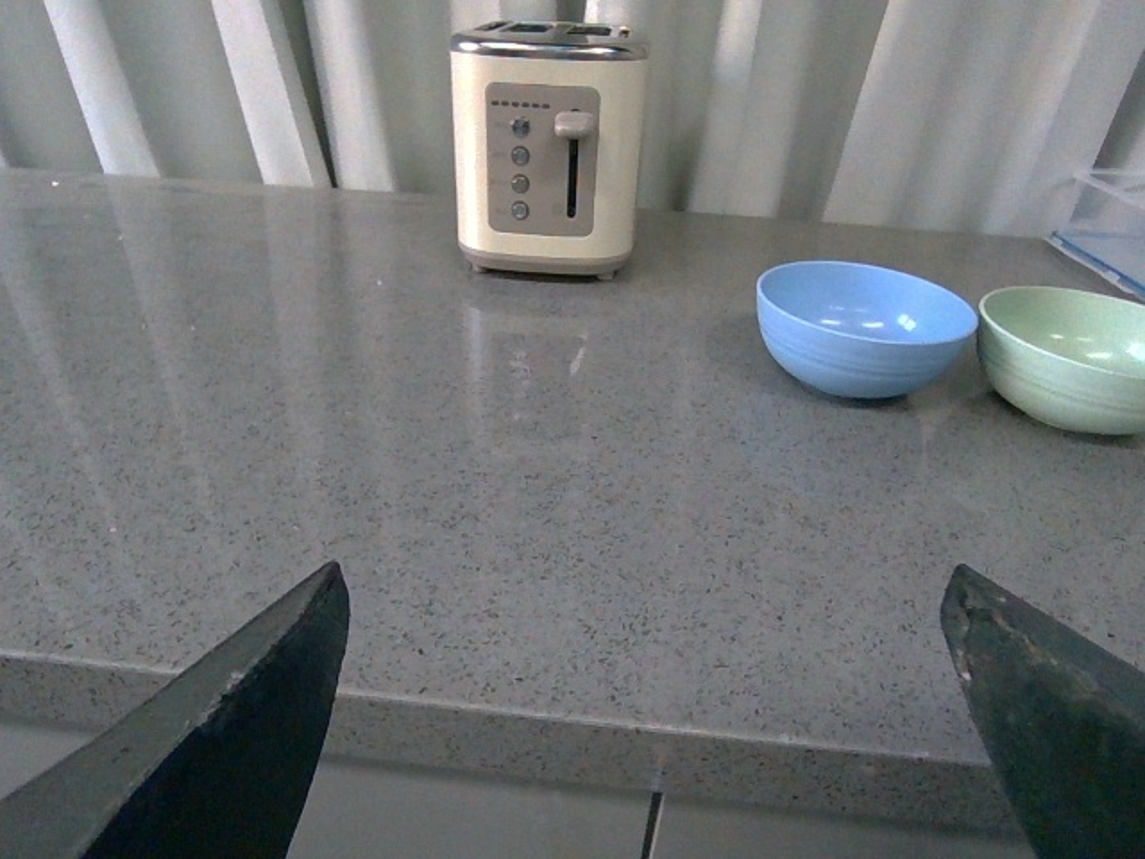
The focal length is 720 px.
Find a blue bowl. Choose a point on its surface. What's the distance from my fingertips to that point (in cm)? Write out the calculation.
Where the fingertips would meet: pixel (634, 590), depth ≈ 10.2 cm
Blue bowl: pixel (888, 353), depth ≈ 39.7 cm
Ahead = object depth - fingertip depth = 39.7 - 10.2 = 29.5 cm
Right of the fingertips ≈ 16.7 cm
Down from the fingertips ≈ -7.0 cm
Distance = sqrt(ahead^2 + right^2 + down^2) = sqrt(29.5^2 + 16.7^2 + (-7.0)^2) = 34.6 cm
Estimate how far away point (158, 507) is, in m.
0.341
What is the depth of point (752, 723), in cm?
25.4
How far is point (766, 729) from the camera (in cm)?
25.2
